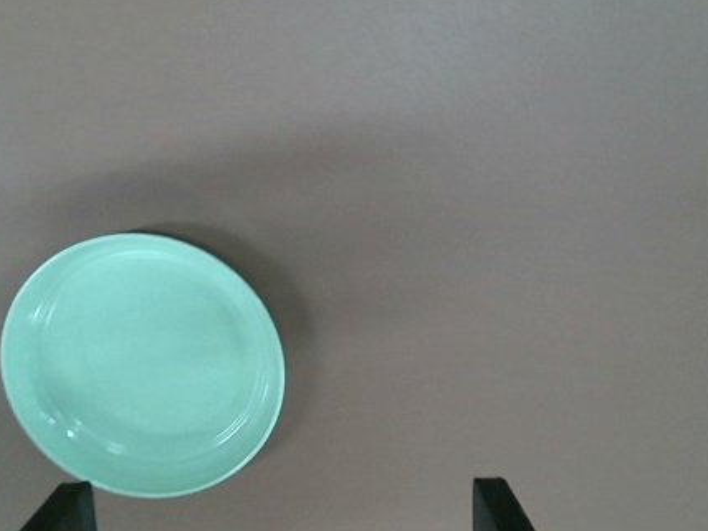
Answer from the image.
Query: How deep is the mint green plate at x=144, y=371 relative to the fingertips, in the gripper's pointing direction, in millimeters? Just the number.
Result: 293
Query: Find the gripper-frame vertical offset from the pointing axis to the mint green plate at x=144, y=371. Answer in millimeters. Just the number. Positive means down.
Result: 57
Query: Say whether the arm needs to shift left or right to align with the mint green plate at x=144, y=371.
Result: left
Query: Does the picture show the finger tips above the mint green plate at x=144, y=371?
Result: no
